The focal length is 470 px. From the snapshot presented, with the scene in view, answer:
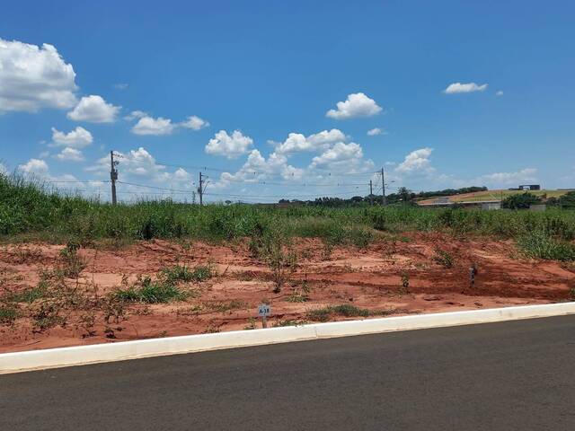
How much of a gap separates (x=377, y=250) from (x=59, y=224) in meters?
12.6

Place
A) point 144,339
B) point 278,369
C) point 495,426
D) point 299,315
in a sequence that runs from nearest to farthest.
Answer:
point 495,426
point 278,369
point 144,339
point 299,315

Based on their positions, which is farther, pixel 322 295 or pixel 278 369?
pixel 322 295

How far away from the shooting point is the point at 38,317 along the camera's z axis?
8.62 metres

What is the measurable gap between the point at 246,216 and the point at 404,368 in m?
17.4

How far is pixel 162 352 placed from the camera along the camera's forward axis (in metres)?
6.52

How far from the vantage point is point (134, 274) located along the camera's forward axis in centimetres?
1361

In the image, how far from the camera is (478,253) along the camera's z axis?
2162 cm

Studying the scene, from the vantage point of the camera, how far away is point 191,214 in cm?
2192

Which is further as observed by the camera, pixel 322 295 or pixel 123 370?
pixel 322 295

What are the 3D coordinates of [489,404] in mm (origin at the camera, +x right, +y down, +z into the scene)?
(1917, 1797, 4508)

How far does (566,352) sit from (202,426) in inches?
197

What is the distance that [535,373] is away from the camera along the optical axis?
545cm

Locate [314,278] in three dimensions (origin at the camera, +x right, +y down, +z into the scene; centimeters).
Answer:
(79, 181, 1359)

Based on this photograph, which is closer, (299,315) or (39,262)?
(299,315)

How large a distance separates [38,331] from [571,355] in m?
8.04

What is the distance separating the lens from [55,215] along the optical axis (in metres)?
17.5

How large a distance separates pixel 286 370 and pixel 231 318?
3.36 metres

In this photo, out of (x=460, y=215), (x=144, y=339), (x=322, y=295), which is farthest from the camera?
(x=460, y=215)

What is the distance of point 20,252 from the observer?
13.7 meters

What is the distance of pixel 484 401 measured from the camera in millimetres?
4574

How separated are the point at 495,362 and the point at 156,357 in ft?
14.3

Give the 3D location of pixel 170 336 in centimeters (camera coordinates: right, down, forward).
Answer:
(-185, 190, 748)
